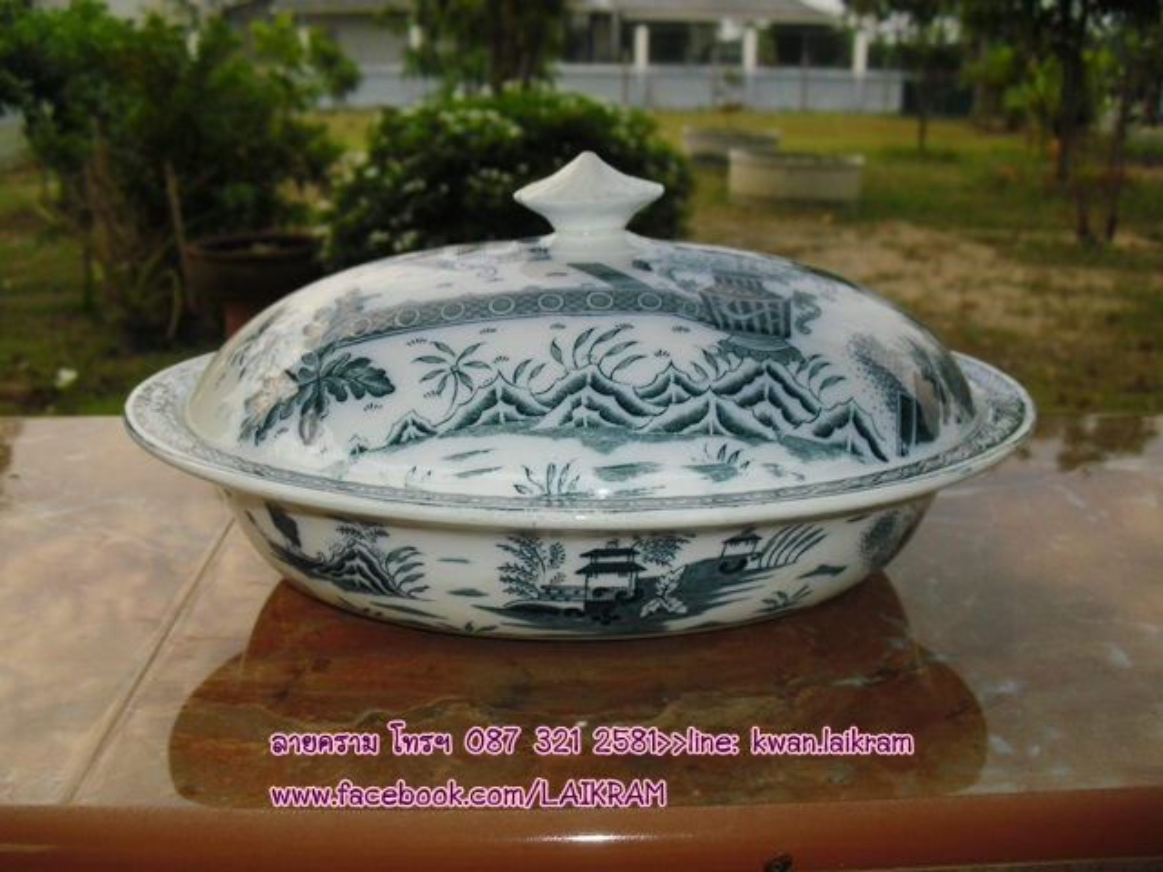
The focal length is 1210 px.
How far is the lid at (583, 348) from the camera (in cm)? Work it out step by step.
Edge pixels: (184, 408), (977, 403)
Actual span ≈ 26.4 cm
Span in the image = sqrt((977 - 184)^2 + (408 - 403)^2) = 793 px
Depth = focal length * actual span / span in the image = 1210 * 26.4 / 793 = 40.3 cm
